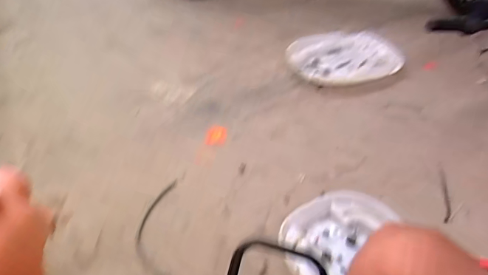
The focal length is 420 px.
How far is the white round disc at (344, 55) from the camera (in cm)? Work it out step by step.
Edge pixels: (285, 58), (404, 58)
Real size ≈ 39.7 cm
Size in pixels = 404 - 285 = 119 px
Distance from the camera = focal length * real size / size in pixels = 420 * 39.7 / 119 = 140.1 cm
